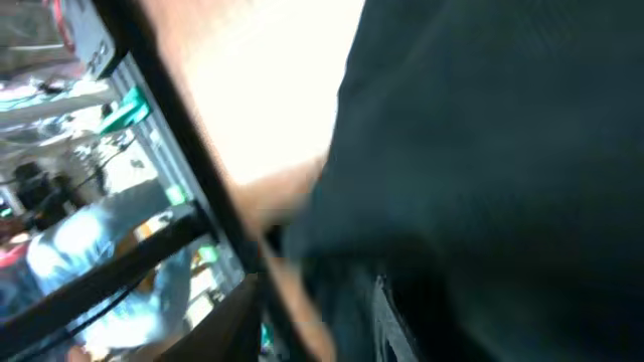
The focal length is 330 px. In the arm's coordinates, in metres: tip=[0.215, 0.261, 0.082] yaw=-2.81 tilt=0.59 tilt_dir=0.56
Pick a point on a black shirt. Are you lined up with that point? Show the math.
Black shirt: pixel (503, 151)
Where the gripper would land: (423, 165)
Error right in the image ≈ 0.031 m
Error up in the image ≈ 0.029 m
Image right, in the arm's axes = (cos(yaw), sin(yaw)) = (cos(-2.81), sin(-2.81)) = (-0.946, -0.326)
Image up, in the arm's axes = (-sin(yaw), cos(yaw)) = (0.326, -0.946)
Move = error right · image right + error up · image up = 0.031 · (-0.946, -0.326) + 0.029 · (0.326, -0.946) = (-0.020, -0.038) m
Goal = tip + move = (0.215, 0.261) + (-0.020, -0.038) = (0.195, 0.223) m
Length of the move = √((-0.020)² + (-0.038)²) = 0.043 m
Lined up (within 0.02 m)? 0.043 ≥ 0.02, so no
